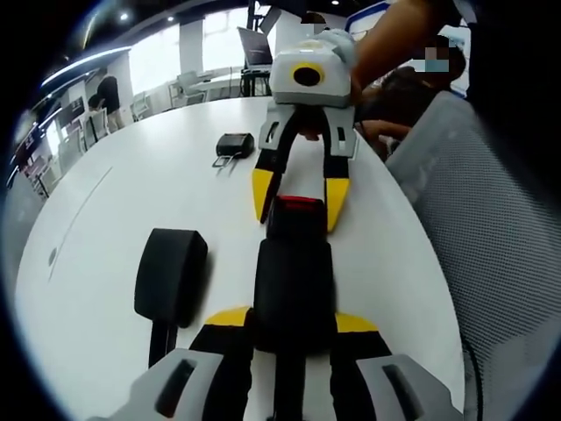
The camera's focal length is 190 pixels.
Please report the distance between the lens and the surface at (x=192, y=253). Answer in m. about 0.119 m
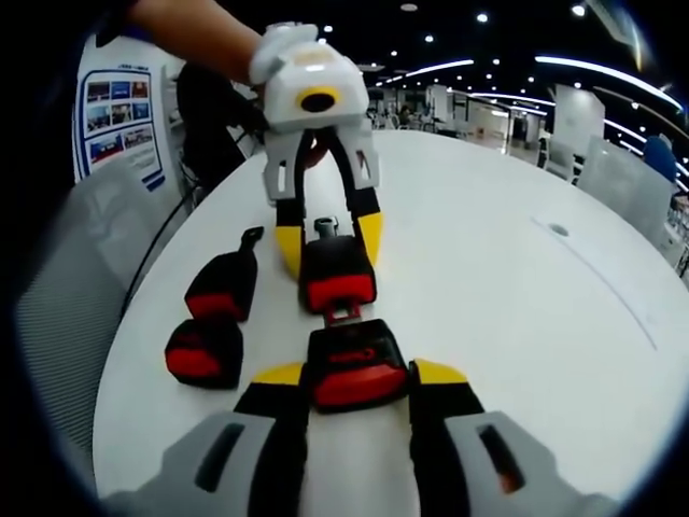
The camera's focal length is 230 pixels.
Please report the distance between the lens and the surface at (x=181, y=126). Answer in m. about 1.446 m
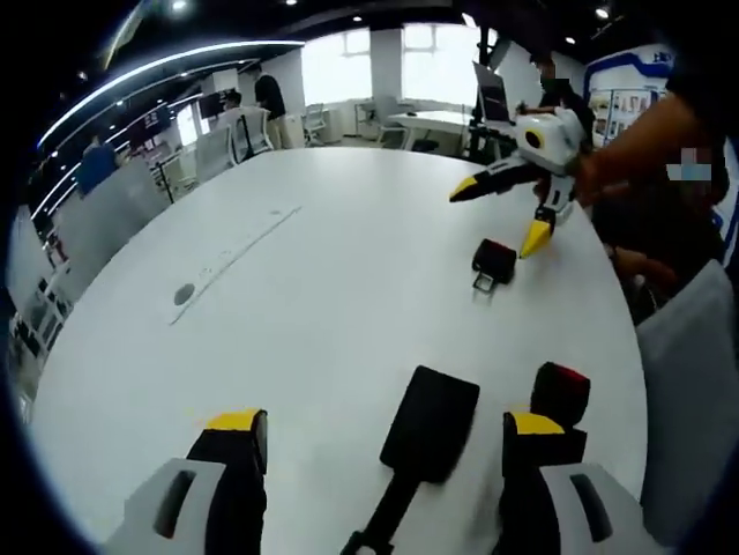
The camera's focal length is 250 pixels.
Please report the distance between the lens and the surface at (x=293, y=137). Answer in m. about 2.584 m
